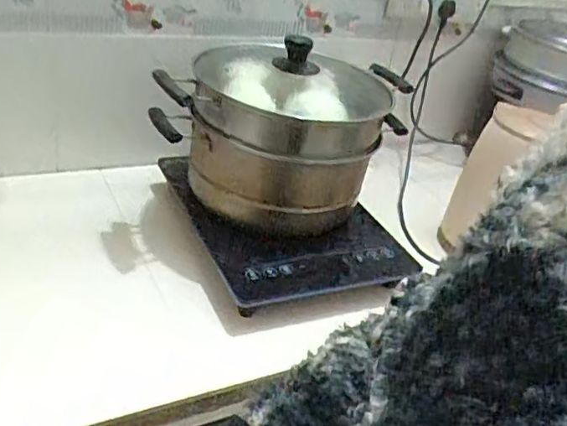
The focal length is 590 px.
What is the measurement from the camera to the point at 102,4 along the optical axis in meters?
0.876

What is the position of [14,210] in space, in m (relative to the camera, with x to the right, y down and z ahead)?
(-0.407, -0.003, 0.883)

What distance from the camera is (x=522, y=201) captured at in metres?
0.155

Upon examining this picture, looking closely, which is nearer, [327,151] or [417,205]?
[327,151]

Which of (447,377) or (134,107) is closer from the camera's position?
(447,377)

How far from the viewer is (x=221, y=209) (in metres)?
0.870

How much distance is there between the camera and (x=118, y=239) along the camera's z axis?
2.866ft

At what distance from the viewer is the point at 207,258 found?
0.822 metres

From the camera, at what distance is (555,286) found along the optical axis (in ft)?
0.463

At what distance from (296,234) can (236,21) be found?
0.391 meters

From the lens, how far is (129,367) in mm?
854

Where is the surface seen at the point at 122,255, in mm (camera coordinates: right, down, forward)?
(-234, 61, 850)

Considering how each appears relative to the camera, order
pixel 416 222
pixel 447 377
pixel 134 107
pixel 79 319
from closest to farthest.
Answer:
pixel 447 377 → pixel 79 319 → pixel 134 107 → pixel 416 222

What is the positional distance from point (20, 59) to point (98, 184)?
225 millimetres

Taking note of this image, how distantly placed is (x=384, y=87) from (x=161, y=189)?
0.415 meters

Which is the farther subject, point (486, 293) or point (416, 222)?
point (416, 222)

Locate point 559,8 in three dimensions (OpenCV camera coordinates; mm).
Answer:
(663, -491, 1430)

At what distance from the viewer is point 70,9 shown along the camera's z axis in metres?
0.847

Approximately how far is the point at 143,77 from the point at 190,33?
108 mm

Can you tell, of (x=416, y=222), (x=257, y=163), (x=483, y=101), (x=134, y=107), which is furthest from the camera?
(x=483, y=101)

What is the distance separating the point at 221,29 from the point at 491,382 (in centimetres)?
97.5

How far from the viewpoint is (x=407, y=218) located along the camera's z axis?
3.630 feet
